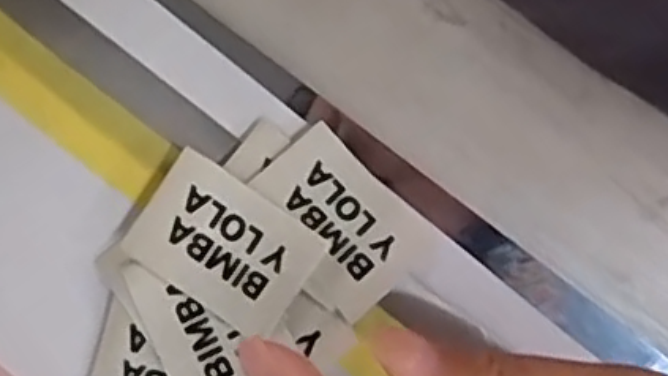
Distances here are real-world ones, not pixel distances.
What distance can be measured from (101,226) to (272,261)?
6.2cm

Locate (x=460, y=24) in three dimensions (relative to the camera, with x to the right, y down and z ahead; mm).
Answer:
(48, -62, 338)

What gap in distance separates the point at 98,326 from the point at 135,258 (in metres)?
0.027

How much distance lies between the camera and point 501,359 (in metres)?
0.216

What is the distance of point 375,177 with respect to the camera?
1.008 ft

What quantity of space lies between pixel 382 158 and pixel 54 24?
12.8 centimetres

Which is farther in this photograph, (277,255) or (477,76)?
(477,76)

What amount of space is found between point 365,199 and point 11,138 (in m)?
0.125

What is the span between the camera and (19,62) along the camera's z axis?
30.3 cm

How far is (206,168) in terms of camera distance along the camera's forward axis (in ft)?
0.961

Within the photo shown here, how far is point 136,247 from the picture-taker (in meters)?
0.289

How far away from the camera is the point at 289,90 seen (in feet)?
1.025

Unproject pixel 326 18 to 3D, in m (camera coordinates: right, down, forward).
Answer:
(-0.003, -0.065, 0.334)

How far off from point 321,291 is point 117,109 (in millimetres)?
96

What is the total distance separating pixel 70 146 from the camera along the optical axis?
30.2cm

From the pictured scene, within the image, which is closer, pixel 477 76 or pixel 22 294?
pixel 22 294

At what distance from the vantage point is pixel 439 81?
33.5cm

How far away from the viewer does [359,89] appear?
1.086 feet

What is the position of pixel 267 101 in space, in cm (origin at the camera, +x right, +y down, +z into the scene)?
(-2.3, -3.0, 30.8)

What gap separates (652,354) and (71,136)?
0.726 ft
